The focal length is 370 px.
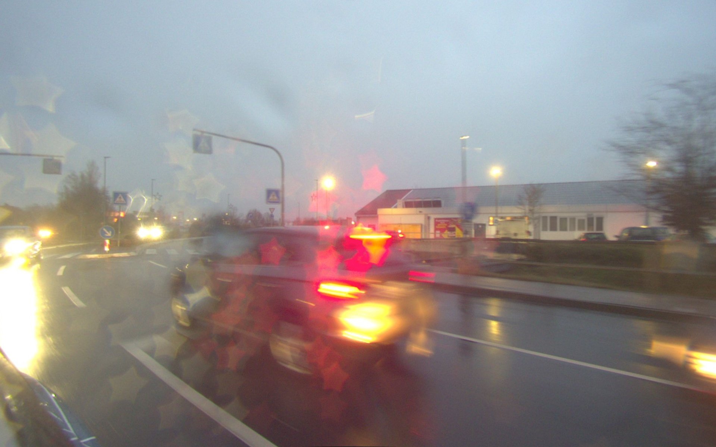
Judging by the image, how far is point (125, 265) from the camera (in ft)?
57.8

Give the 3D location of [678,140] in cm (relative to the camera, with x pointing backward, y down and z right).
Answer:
(-1340, -284, 1173)

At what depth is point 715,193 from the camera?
39.8 ft

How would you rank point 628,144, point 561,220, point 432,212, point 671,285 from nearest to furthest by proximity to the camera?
point 671,285, point 628,144, point 561,220, point 432,212

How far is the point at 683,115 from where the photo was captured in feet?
45.0

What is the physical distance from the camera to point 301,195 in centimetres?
2066

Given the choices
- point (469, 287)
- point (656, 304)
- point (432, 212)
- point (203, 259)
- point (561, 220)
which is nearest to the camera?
point (203, 259)

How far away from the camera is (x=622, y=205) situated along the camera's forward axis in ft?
120

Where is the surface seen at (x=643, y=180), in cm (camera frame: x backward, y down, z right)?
(-1404, -151, 1097)

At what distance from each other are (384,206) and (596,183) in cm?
4348

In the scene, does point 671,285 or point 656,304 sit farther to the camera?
point 671,285

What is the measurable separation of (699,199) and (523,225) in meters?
12.1

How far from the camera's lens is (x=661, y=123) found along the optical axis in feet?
40.9

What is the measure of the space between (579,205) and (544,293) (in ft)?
112

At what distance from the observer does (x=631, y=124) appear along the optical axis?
1315cm

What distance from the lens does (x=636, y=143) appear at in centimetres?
1331

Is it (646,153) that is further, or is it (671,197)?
(646,153)

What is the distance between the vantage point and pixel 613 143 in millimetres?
13263

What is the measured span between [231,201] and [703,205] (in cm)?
3627

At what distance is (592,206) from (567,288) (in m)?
34.3

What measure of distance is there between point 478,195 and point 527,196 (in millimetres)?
20561

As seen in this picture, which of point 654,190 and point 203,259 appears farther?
point 654,190

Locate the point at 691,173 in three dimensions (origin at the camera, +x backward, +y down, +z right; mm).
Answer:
(-13205, -1699, 12037)
